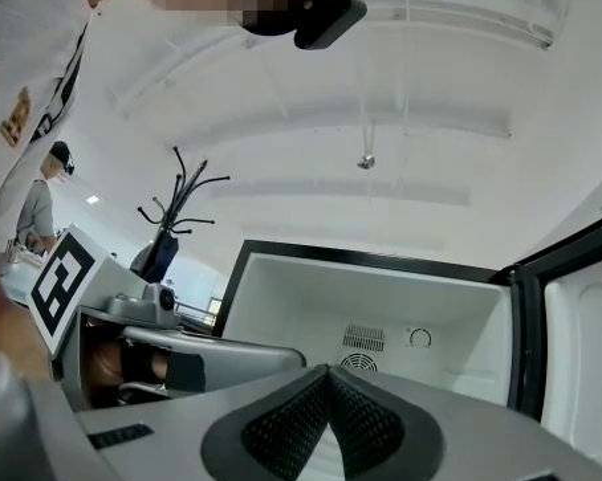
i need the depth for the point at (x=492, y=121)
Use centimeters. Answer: 173.3 centimeters
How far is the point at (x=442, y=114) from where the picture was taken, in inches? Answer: 79.7 inches
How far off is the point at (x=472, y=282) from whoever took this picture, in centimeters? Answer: 20.1 centimeters
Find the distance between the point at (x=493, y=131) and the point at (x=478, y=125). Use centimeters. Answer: 25.0 centimeters
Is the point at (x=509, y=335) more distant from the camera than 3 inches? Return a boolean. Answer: true
